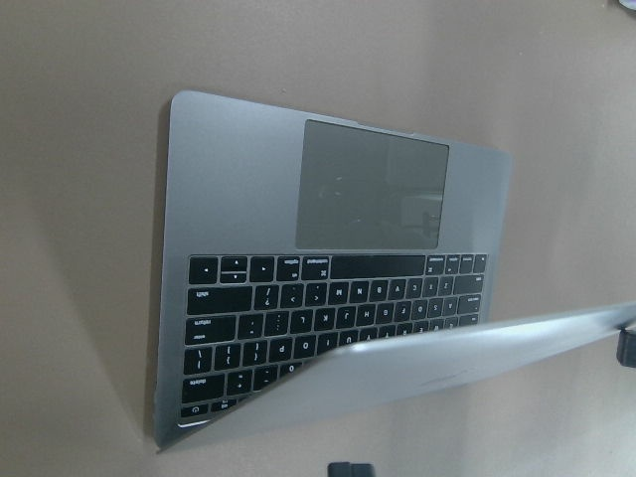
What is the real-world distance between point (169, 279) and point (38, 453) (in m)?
0.115

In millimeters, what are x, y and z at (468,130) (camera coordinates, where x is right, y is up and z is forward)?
(128, 94, 394)

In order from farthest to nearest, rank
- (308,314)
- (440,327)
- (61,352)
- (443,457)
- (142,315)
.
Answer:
1. (443,457)
2. (440,327)
3. (308,314)
4. (142,315)
5. (61,352)

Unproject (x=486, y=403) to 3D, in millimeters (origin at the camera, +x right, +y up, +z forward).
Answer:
(171, -165, 469)

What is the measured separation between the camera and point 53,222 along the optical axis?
235 mm

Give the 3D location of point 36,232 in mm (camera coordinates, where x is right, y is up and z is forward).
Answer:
(-142, 5, 232)

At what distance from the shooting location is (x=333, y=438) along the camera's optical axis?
36.3 centimetres

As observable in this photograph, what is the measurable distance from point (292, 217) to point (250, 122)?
65 millimetres

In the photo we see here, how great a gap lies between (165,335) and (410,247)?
0.195 m

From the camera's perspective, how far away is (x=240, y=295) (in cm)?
29.2

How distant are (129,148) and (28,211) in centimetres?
5.9

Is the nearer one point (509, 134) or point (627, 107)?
point (509, 134)

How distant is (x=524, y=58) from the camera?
1.376 ft

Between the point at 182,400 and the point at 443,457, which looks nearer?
the point at 182,400

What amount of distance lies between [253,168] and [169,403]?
151mm

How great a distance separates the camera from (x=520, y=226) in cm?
45.4

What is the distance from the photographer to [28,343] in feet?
0.778

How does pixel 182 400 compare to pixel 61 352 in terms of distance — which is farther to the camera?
pixel 182 400

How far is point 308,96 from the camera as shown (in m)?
0.305

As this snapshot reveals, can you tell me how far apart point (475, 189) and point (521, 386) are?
9.47 inches

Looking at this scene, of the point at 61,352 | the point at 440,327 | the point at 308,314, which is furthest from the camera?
the point at 440,327

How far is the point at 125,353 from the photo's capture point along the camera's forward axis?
0.265m

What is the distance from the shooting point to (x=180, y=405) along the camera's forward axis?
11.07 inches
